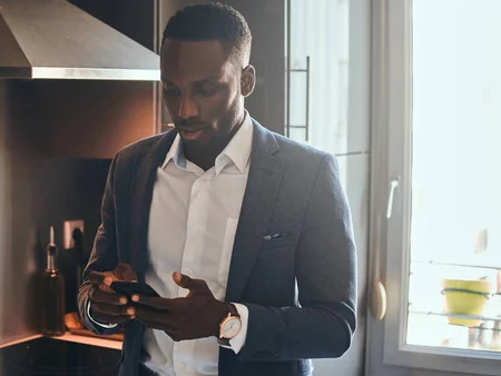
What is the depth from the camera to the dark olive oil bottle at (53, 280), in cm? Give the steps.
Edge pixels: (52, 226), (52, 336)
Physical size parallel to the image plane ≈ 31.7 cm
Apparent size = 336 - 226 = 110 px
Focal length ≈ 970 px
Depth = focal length × physical size / apparent size = 970 × 31.7 / 110 = 279.5 cm
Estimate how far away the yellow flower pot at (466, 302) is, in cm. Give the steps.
Edge pixels: (441, 293), (490, 293)
Physical size parallel to the image plane ≈ 14.3 cm
Apparent size = 490 - 441 = 49 px
Depth = focal length × physical size / apparent size = 970 × 14.3 / 49 = 283.1 cm
